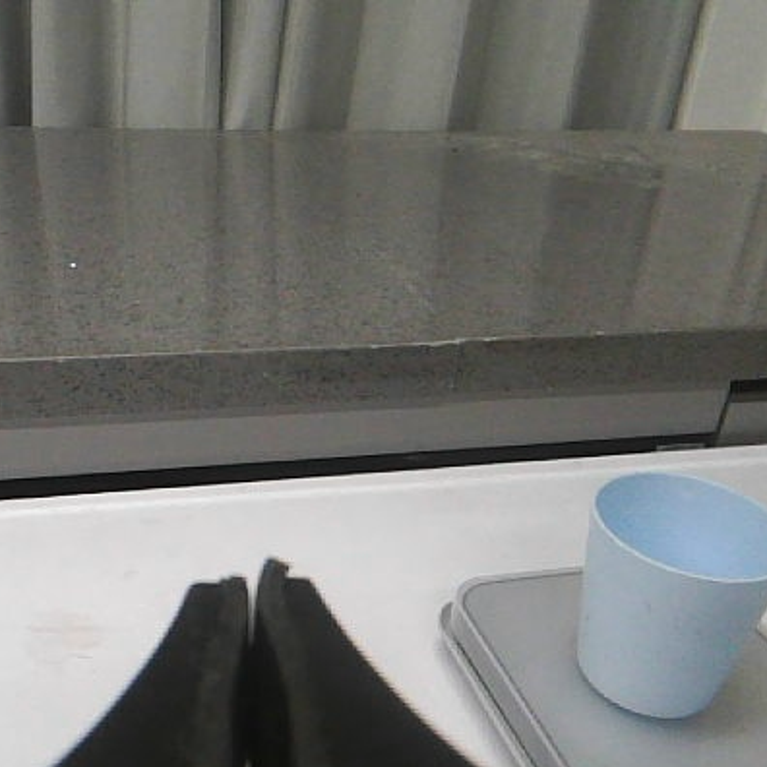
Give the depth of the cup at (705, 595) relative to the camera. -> approx. 35.5 cm
